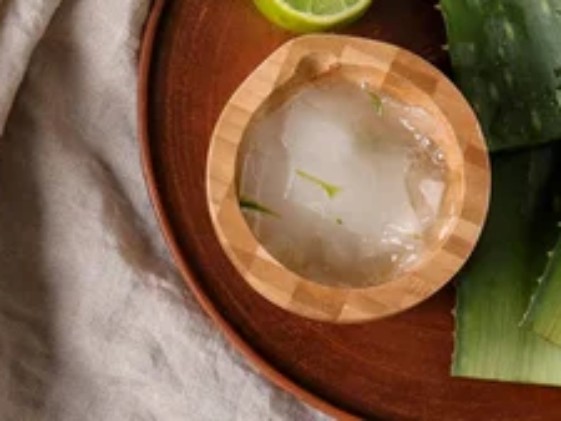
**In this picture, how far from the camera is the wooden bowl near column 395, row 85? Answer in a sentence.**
It's 79.9 centimeters away.

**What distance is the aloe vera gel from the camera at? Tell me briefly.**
80.6 centimeters from the camera.

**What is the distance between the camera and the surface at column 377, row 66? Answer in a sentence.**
That's 79.5 centimeters.

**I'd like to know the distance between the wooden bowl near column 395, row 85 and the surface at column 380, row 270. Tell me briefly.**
~6.4 centimeters

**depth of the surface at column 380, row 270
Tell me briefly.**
80.5 centimeters, roughly.

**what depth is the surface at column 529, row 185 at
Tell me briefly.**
83.2 centimeters from the camera.

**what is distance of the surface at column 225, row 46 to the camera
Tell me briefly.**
Around 85.7 centimeters.

